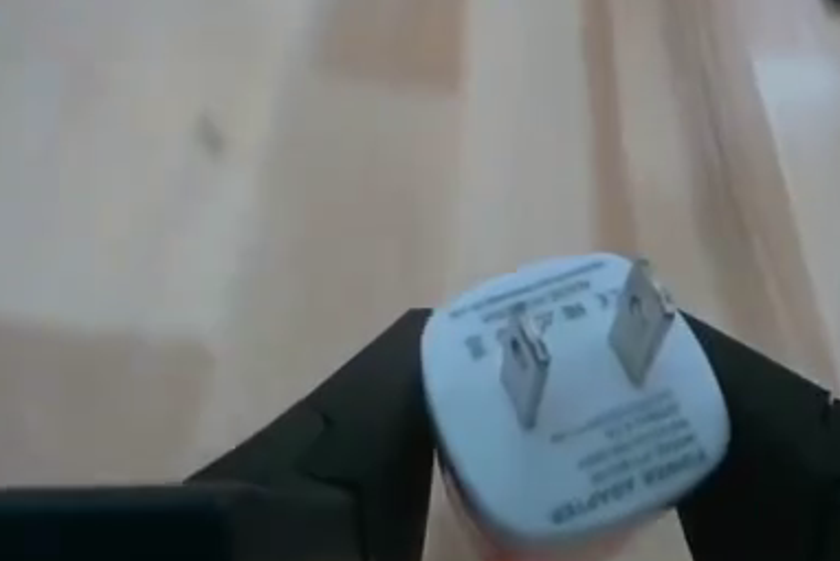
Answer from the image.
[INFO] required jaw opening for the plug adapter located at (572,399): 0.030 metres.
